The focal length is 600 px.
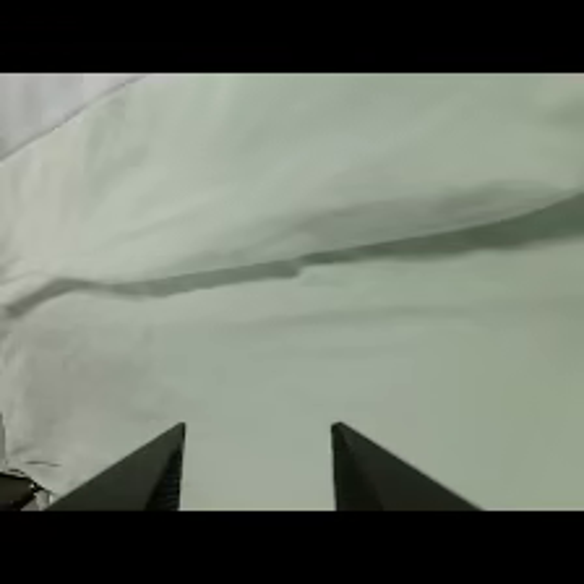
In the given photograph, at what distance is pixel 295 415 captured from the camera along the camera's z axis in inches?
14.16

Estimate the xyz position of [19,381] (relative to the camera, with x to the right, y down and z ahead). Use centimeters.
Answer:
(-25.3, 6.2, 64.7)

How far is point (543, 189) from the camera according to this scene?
0.824 ft

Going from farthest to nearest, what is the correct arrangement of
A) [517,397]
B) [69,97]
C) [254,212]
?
[69,97] > [254,212] > [517,397]

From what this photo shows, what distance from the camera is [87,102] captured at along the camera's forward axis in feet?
1.665

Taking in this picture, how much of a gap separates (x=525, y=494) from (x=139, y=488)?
0.196m

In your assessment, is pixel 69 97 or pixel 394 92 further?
pixel 69 97

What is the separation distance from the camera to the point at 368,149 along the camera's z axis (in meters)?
0.310

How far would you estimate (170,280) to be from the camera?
1.440 ft

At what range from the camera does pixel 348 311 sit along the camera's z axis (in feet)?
1.077

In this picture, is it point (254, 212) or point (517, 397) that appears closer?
point (517, 397)

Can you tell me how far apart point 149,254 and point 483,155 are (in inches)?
10.14

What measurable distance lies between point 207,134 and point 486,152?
19.4cm

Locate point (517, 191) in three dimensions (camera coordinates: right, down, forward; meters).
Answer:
(0.114, -0.057, 0.259)

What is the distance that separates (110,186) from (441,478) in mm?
343

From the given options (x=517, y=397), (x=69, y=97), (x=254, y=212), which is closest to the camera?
(x=517, y=397)

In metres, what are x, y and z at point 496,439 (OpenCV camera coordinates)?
(0.111, 0.053, 0.274)

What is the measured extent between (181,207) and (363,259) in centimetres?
15.8

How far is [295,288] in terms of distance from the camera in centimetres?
35.4

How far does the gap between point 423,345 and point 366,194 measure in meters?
0.084

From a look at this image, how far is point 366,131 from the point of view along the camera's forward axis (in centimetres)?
31.0

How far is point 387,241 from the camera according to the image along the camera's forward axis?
30.7 centimetres

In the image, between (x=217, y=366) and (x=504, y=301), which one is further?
(x=217, y=366)
